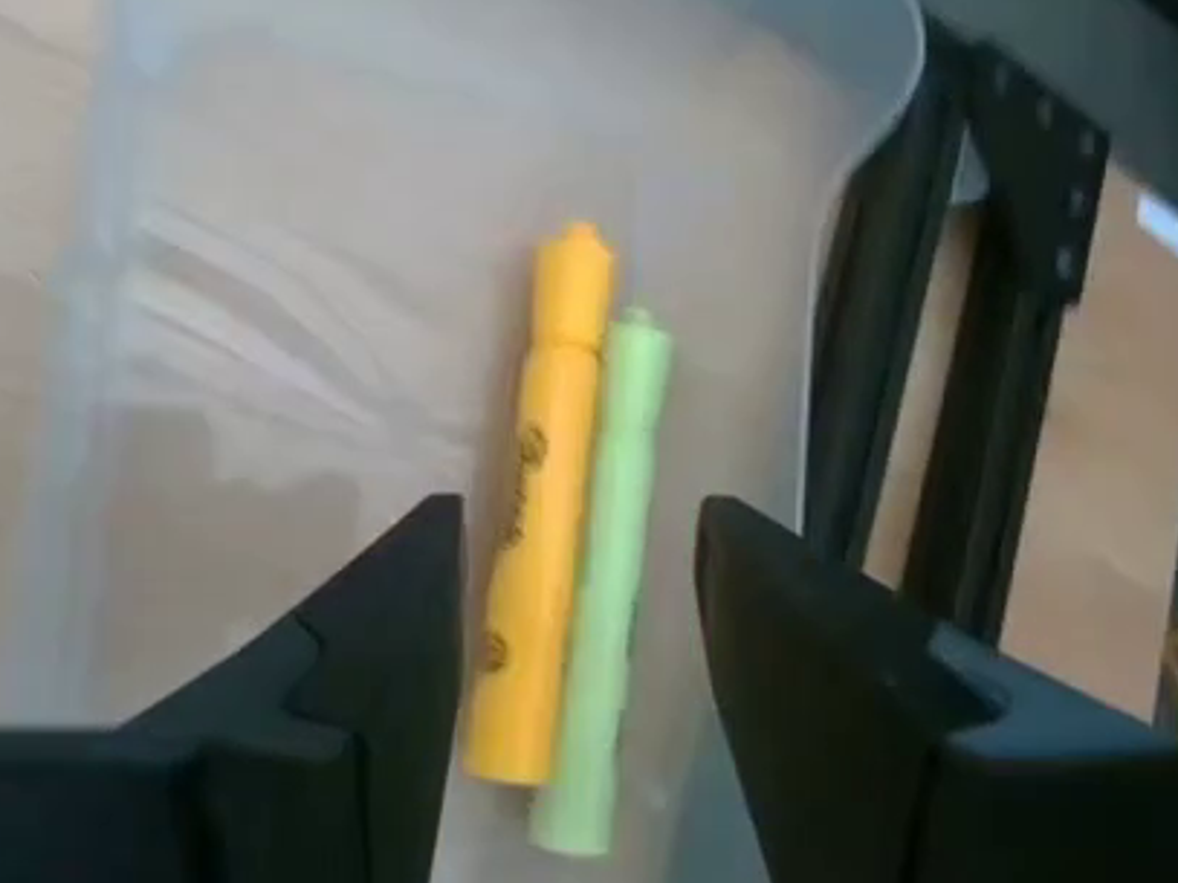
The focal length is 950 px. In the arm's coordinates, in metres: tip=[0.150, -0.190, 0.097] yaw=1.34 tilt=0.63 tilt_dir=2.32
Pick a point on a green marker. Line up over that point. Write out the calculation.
Green marker: at (571, 820)
Going straight down, the gripper lands at: (364, 552)
Gap right in the image ≈ 0.043 m
Gap up in the image ≈ -0.057 m
Image right, in the arm's axes = (cos(yaw), sin(yaw)) = (cos(1.34), sin(1.34)) = (0.229, 0.973)
Image up, in the arm's axes = (-sin(yaw), cos(yaw)) = (-0.973, 0.229)
Move = gap right × image right + gap up × image up = 0.043 × (0.229, 0.973) + (-0.057) × (-0.973, 0.229) = (0.065, 0.029) m
Goal = tip + move = (0.150, -0.190) + (0.065, 0.029) = (0.215, -0.161) m
Distance to move = √(0.065² + 0.029²) = 0.071 m
Lined up to begin with (within 0.02 m)? 0.071 ≥ 0.02, so no
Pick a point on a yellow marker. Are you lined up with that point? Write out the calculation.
Yellow marker: at (534, 580)
Going straight down, the gripper lands at: (364, 552)
Gap right in the image ≈ 0.032 m
Gap up in the image ≈ -0.006 m
Image right, in the arm's axes = (cos(yaw), sin(yaw)) = (cos(1.34), sin(1.34)) = (0.229, 0.973)
Image up, in the arm's axes = (-sin(yaw), cos(yaw)) = (-0.973, 0.229)
Move = gap right × image right + gap up × image up = 0.032 × (0.229, 0.973) + (-0.006) × (-0.973, 0.229) = (0.013, 0.030) m
Goal = tip + move = (0.150, -0.190) + (0.013, 0.030) = (0.163, -0.160) m
Distance to move = √(0.013² + 0.030²) = 0.033 m
Lined up (within 0.02 m)? 0.033 ≥ 0.02, so no
